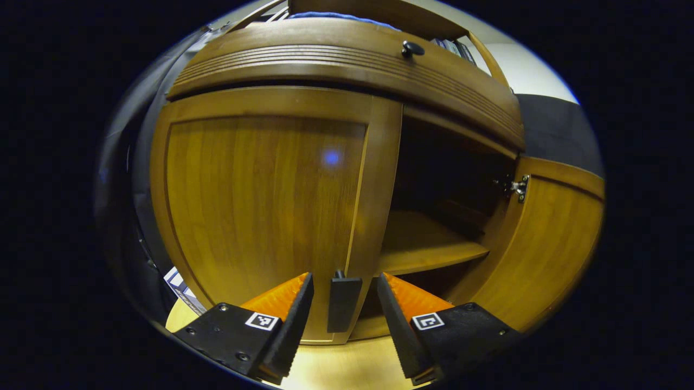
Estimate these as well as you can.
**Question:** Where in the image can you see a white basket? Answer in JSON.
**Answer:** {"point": null}

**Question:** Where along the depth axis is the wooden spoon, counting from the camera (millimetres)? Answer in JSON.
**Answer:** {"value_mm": null}

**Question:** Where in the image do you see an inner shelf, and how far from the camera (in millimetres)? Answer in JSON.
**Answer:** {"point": [423, 244], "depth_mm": 257}

